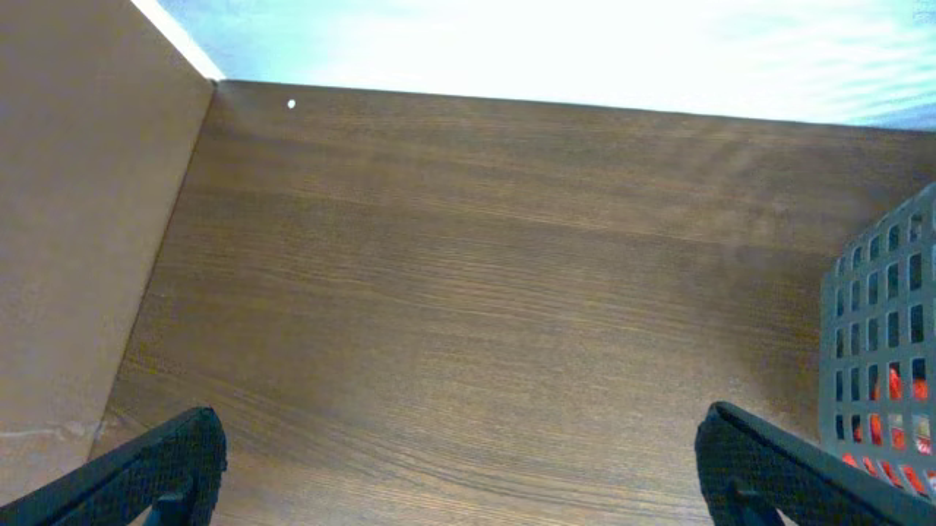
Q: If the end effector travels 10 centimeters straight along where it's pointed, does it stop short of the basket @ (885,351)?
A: Yes
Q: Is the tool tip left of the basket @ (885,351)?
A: Yes
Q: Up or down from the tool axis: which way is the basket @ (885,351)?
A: Down
